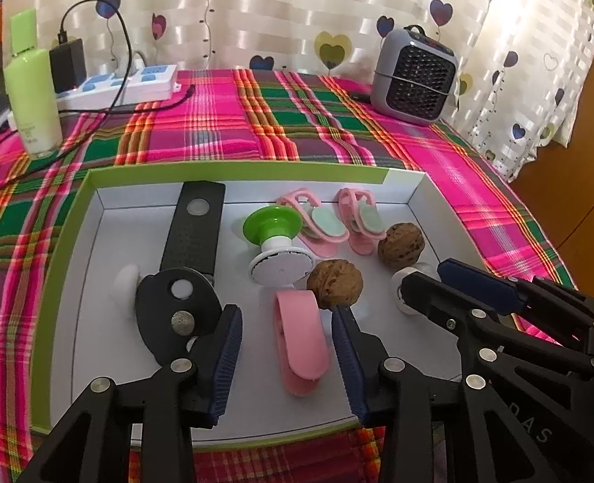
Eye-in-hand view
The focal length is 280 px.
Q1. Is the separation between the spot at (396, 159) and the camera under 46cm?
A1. yes

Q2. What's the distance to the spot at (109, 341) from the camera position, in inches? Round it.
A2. 4

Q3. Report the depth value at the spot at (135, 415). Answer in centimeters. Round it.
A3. 6

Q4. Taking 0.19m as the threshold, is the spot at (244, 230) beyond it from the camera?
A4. no

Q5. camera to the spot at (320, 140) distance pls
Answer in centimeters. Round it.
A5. 26

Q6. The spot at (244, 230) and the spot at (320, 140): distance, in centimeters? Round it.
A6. 15

